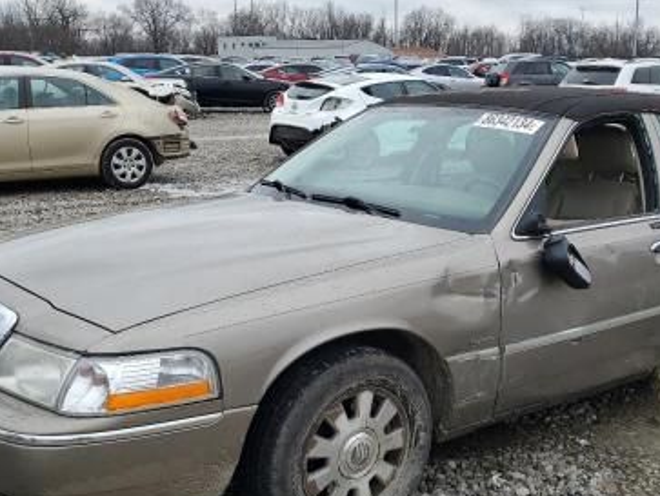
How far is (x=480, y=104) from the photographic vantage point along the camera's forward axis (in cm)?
429

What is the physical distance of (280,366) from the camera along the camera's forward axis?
9.56ft

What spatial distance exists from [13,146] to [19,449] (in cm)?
903

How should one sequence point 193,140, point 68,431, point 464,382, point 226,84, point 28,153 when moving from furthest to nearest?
point 226,84 > point 193,140 > point 28,153 > point 464,382 > point 68,431

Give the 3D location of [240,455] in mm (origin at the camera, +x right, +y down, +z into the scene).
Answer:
(-286, 667, 2975)

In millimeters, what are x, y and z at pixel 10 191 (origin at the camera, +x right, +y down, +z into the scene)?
(-3885, -668, 11830)

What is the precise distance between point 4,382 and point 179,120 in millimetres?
10047

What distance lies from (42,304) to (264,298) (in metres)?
0.69

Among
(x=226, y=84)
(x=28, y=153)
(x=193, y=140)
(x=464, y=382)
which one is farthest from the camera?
(x=226, y=84)

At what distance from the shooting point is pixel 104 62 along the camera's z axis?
24988 mm

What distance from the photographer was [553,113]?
399 cm

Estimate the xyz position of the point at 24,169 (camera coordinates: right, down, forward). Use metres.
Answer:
(-3.52, -0.89, 11.23)

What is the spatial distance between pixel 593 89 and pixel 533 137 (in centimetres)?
75

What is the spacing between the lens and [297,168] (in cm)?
459

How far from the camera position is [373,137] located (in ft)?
14.9

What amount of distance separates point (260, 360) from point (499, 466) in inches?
57.8

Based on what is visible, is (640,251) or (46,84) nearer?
(640,251)

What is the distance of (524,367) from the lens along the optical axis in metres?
3.57

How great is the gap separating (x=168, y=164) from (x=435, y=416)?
12023 millimetres

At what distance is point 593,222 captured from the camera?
3.92m

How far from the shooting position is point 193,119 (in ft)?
82.5

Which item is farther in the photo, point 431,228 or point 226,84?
point 226,84
